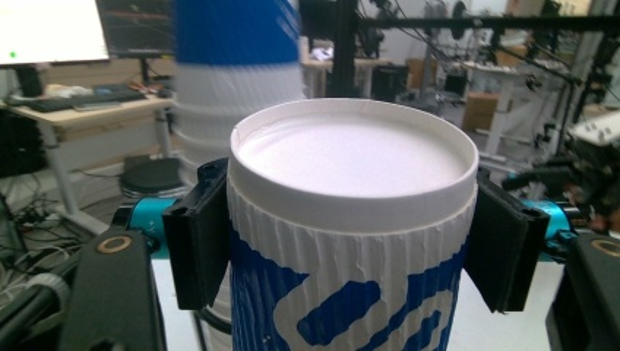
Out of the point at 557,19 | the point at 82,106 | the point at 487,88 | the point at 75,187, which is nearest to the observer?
the point at 557,19

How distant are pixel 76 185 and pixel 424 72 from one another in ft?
15.275

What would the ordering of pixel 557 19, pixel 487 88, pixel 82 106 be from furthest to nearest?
pixel 487 88, pixel 82 106, pixel 557 19

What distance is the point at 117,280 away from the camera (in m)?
0.057

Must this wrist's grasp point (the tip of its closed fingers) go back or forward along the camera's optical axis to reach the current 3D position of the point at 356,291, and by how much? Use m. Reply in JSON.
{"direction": "back", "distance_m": 0.046}

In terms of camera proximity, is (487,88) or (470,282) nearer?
(470,282)

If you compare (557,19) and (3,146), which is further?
(3,146)

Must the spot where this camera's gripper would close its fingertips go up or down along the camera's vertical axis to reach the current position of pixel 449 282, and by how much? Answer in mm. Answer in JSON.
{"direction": "down", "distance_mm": 18}

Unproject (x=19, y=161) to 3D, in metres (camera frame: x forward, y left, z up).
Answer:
(2.173, 2.004, 0.094)

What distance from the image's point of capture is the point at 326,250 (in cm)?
6.5

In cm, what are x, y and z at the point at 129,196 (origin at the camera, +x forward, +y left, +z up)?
(115.7, 66.3, -7.9)

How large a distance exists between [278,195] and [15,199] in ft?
8.360

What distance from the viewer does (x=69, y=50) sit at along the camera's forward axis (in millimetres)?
1402

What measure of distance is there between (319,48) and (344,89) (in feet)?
4.006

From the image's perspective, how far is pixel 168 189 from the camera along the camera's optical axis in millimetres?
1155

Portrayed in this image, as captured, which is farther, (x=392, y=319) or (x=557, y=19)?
(x=557, y=19)

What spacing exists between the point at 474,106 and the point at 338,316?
377.7 cm

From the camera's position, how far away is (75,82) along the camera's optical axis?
5.808 ft

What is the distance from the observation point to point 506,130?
2691mm

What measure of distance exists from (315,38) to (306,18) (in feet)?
0.734

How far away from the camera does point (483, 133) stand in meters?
3.300

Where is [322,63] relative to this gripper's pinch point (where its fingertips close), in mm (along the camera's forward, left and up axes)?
(2160, -77, 807)

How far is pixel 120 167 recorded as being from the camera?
2.349 meters

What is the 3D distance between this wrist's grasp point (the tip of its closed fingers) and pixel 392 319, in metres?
0.051

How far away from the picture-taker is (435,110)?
415.3cm

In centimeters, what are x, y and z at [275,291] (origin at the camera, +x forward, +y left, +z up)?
(7.3, 0.8, -2.7)

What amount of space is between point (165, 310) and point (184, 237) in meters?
0.374
